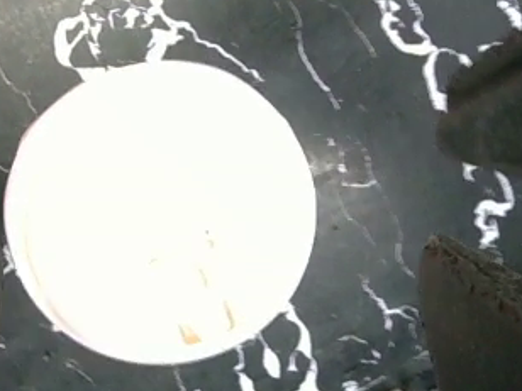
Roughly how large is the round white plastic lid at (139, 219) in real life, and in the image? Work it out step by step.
True size ~ 8.5 cm
Edges: (12, 254), (308, 173)
Size in the image = sqrt((308 - 12)**2 + (254 - 173)**2) = 307 px
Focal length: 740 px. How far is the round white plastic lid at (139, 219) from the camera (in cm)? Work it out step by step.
Depth = focal length * true size / size in the image = 740 * 8.5 / 307 = 20.5 cm
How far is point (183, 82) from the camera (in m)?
0.205
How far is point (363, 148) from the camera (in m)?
0.342
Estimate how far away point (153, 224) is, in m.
0.202
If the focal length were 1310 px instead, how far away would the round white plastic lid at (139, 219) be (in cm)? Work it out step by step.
Depth = focal length * true size / size in the image = 1310 * 8.5 / 307 = 36.3 cm
